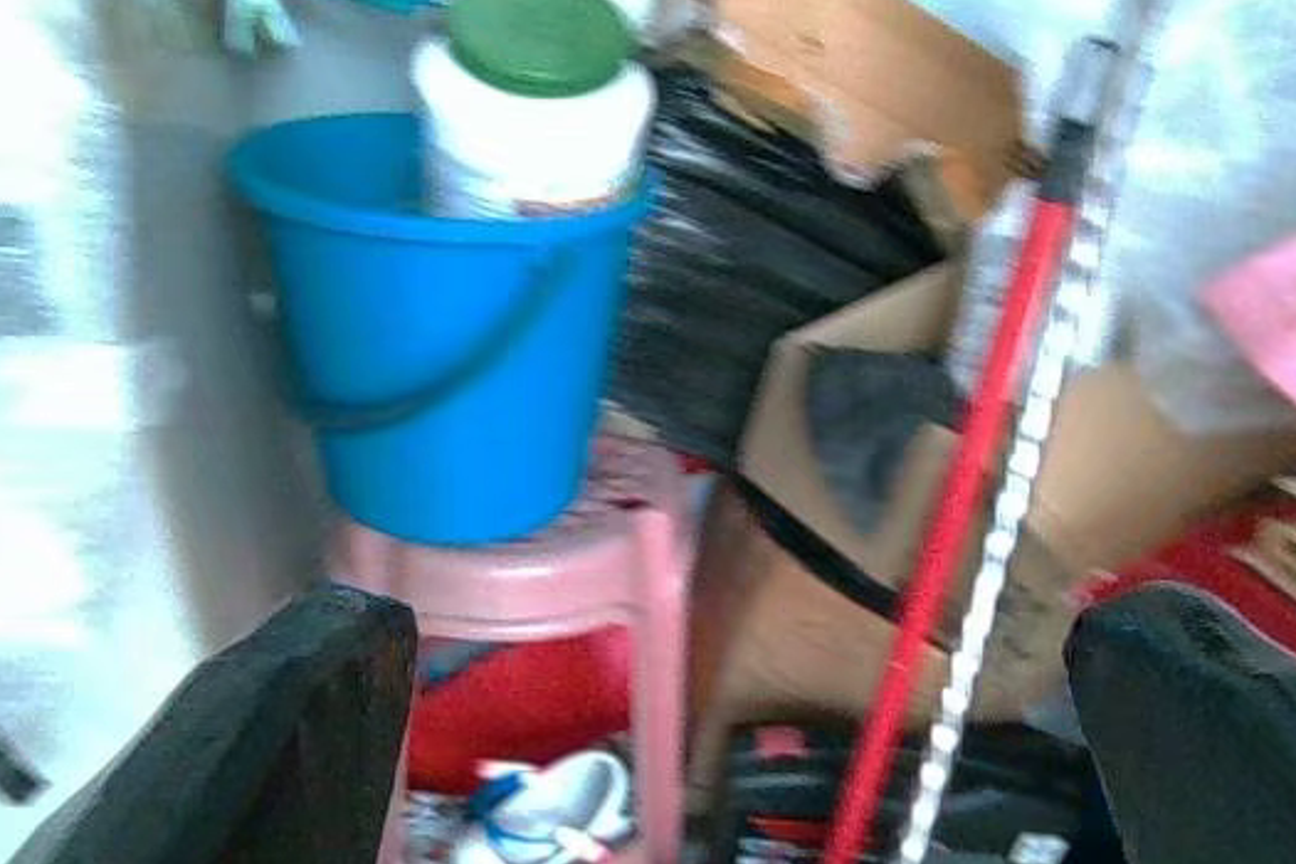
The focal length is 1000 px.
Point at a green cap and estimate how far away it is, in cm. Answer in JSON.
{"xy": [534, 82], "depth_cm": 56.2}
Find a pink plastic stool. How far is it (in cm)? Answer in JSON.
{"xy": [534, 613], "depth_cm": 75.1}
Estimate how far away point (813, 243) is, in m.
0.837
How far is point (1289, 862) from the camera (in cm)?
6.8
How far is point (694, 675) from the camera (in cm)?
99.2
